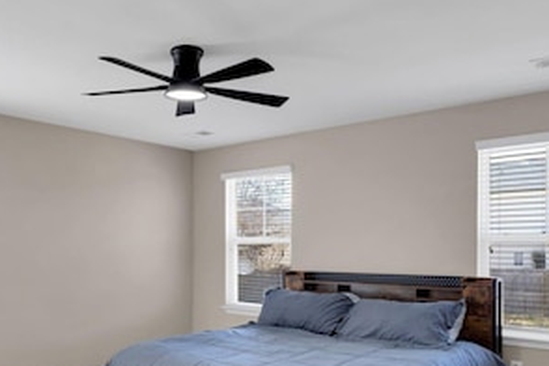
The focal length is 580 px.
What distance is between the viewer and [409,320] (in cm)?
438

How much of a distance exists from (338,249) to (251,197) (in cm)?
127

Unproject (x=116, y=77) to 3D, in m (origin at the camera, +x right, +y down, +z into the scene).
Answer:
(-1.07, -0.70, 3.92)

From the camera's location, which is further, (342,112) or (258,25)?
(342,112)

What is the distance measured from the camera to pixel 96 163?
564 cm

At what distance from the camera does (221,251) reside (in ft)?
21.0

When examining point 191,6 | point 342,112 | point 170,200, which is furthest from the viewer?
point 170,200

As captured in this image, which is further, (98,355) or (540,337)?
(98,355)

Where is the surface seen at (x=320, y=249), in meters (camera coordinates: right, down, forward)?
(0.42, 0.65, 5.62)

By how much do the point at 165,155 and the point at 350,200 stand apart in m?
2.17

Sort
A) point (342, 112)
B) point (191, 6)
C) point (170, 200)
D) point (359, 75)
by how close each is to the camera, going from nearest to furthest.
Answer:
point (191, 6) < point (359, 75) < point (342, 112) < point (170, 200)

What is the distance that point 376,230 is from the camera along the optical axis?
528cm

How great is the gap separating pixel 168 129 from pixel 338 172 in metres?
1.65

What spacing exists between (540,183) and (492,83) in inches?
34.3

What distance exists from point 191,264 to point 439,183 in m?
2.99

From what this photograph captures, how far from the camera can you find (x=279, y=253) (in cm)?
601

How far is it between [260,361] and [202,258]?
3139 millimetres

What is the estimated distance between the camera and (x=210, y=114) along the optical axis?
199 inches

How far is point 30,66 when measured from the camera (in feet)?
11.9

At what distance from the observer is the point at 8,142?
192 inches

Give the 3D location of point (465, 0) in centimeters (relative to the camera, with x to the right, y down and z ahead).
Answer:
(86, -82, 296)

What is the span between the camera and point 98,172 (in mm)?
5657

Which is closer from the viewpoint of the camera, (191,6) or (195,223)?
(191,6)
